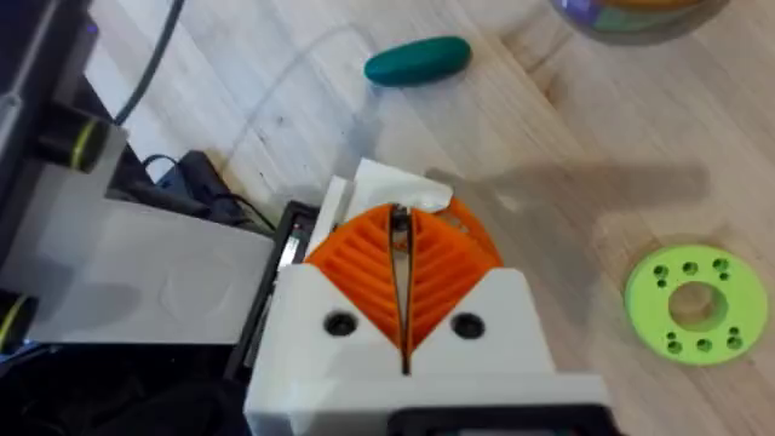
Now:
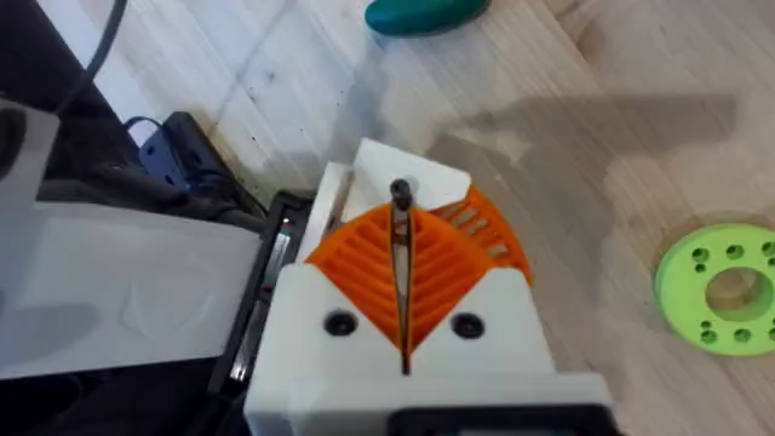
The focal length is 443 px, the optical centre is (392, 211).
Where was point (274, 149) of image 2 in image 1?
[279, 183]
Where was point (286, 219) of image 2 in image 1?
[296, 225]
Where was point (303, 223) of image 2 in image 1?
[310, 230]
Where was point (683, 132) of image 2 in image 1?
[638, 165]
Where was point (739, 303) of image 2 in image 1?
[700, 317]
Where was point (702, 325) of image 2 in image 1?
[668, 336]
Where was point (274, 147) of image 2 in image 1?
[279, 181]
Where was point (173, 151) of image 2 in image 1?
[187, 185]
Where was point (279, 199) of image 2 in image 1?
[290, 207]
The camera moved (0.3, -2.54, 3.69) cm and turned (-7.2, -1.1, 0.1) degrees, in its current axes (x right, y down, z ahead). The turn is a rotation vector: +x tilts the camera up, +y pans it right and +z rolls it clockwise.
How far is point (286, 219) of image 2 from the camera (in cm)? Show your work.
Match in image 1: (296, 225)
Lens distortion: small
Corrected for the turn = (296, 225) rotated by (7.2, 1.1, -0.1) degrees = (304, 169)
Parallax in y = 169 - 219 = -50 px
Pixels from centre = 169 - 211 = -42 px
Depth = (focal length * move down - pixels from centre * move ahead) / parallax = (443 * (-2.54) - (-42) * 3.69) / (-50) = (-1125.22 - (-154.98)) / (-50) = -970.24 / (-50) = 19.4 cm
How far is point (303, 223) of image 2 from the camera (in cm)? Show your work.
Match in image 1: (310, 230)
Lens distortion: small
Corrected for the turn = (310, 230) rotated by (7.2, 1.1, -0.1) degrees = (319, 174)
Parallax in y = 174 - 223 = -49 px
Pixels from centre = 174 - 211 = -37 px
Depth = (focal length * move down - pixels from centre * move ahead) / parallax = (443 * (-2.54) - (-37) * 3.69) / (-49) = (-1125.22 - (-136.53)) / (-49) = -988.69 / (-49) = 20.2 cm
